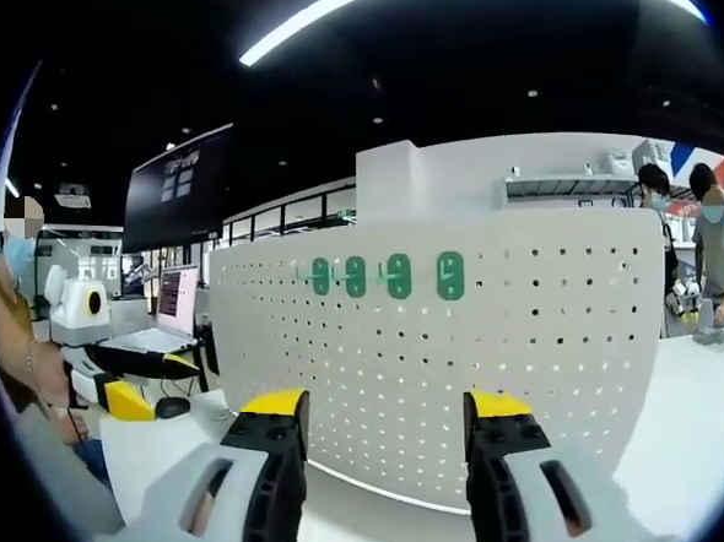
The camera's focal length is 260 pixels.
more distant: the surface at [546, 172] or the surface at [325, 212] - The surface at [325, 212].
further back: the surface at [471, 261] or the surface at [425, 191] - The surface at [425, 191].
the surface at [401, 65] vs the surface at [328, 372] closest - The surface at [328, 372].
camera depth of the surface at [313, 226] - 14 ft.
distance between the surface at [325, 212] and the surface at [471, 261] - 13 ft.
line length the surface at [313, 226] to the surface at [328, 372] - 14 ft.
